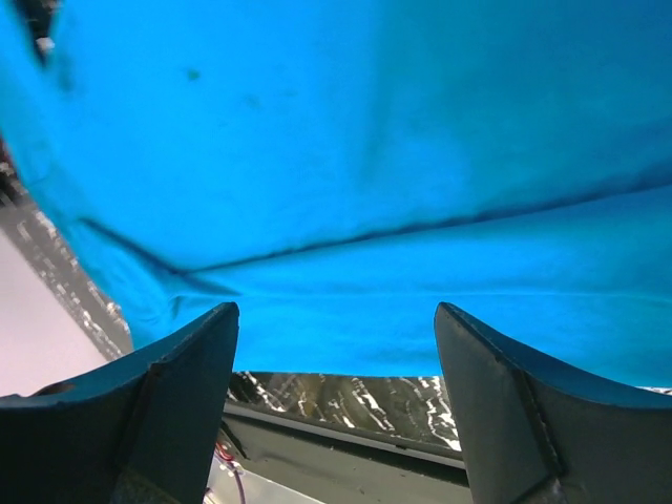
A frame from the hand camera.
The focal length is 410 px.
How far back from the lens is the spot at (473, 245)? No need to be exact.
Maybe 19 cm.
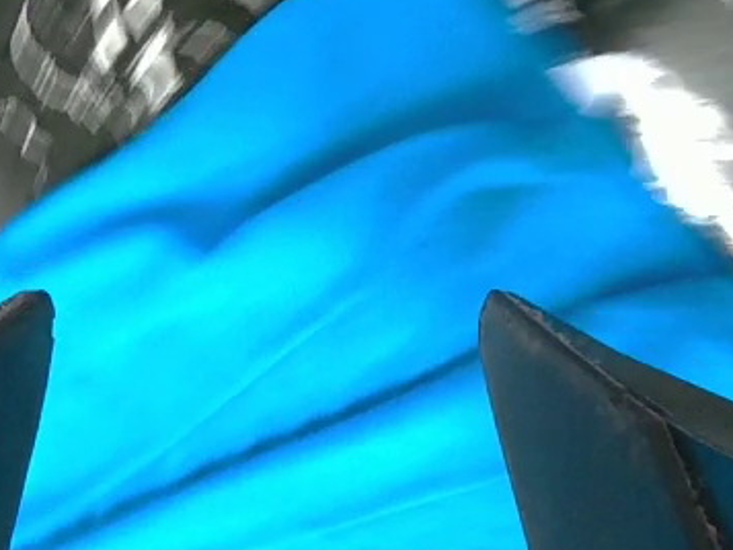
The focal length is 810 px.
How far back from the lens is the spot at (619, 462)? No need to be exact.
Maybe 10 cm.
